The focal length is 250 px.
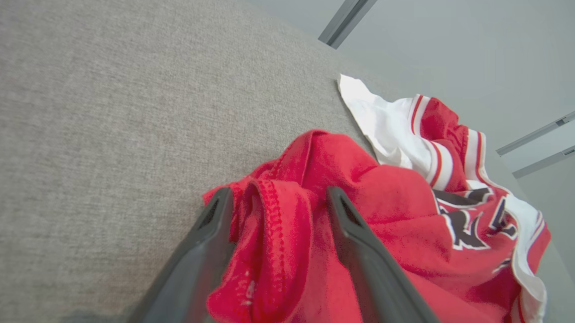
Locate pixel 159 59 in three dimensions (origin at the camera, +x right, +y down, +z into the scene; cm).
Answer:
(-7.6, -6.1, 14.5)

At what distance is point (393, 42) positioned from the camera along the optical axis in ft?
2.003

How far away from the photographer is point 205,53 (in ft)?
0.552

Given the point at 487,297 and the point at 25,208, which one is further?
the point at 487,297

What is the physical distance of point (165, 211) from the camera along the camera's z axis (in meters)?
0.105

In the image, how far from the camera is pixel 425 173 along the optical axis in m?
0.205

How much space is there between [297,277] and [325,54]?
264 millimetres

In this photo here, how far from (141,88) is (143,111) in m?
0.015

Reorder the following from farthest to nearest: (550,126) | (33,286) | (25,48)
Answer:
(550,126)
(25,48)
(33,286)

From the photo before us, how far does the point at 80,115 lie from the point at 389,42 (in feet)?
2.202

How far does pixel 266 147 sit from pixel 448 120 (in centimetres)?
21.3

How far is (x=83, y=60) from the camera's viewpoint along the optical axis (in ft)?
0.389

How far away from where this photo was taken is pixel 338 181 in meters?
0.108

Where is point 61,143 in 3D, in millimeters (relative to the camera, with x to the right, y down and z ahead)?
(-92, -7, 96)

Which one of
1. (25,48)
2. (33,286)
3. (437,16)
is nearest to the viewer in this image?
(33,286)

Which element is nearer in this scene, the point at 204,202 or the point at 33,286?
the point at 33,286

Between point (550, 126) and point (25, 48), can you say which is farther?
point (550, 126)

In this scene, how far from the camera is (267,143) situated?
0.508 feet

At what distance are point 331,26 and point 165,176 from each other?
1.891 feet

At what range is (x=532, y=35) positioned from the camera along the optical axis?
0.602m

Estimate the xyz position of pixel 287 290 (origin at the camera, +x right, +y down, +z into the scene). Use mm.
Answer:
(0, 44, 84)

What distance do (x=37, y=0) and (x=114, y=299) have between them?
15.8 centimetres

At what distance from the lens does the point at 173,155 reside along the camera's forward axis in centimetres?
11.9
